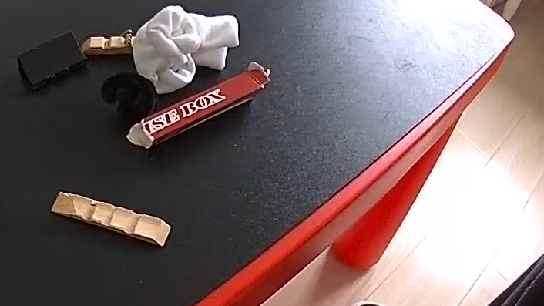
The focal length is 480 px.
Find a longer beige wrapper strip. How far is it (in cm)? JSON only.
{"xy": [110, 218], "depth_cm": 22.5}
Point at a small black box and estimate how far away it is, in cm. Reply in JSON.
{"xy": [48, 62], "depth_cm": 27.7}
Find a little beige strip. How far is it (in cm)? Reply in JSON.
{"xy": [107, 46], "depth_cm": 29.6}
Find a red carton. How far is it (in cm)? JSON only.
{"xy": [201, 114], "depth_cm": 25.3}
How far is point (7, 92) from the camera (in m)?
0.28
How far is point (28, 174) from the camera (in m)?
0.24
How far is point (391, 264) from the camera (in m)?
0.76
